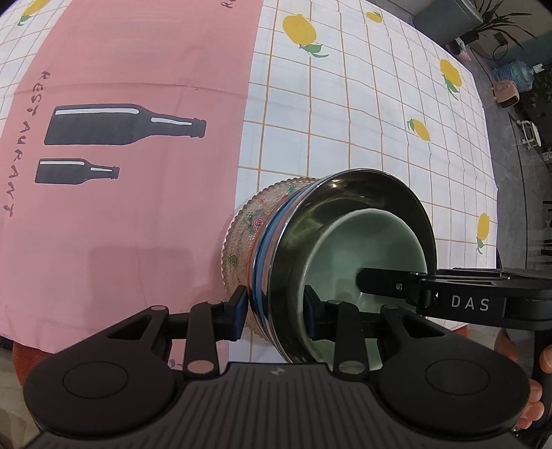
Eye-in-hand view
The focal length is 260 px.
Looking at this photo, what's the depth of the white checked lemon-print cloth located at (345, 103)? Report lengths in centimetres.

approx. 27.6 centimetres

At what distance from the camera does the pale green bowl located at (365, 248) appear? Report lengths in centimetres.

approx. 16.6 centimetres

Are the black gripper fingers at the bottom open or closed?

They are open, with a gap between the two fingers.

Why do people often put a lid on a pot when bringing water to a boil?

A lid traps heat and steam, so the water boils faster.

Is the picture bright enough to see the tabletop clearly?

Yes, the tabletop is well lit and easy to see.

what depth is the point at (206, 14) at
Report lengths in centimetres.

approx. 22.5 centimetres

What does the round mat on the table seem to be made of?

It looks like it is made of woven or knitted fibre.

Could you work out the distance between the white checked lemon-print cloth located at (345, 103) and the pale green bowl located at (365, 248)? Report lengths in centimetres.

approx. 19.9 centimetres

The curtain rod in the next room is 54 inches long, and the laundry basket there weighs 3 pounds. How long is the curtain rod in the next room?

54 inches

